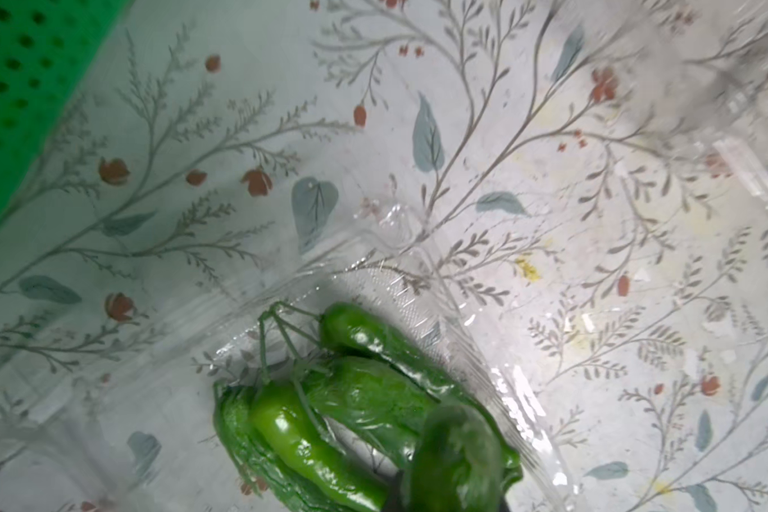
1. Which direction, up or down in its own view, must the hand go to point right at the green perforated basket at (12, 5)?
up
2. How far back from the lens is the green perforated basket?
approximately 4.0 in
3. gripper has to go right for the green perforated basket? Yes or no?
no
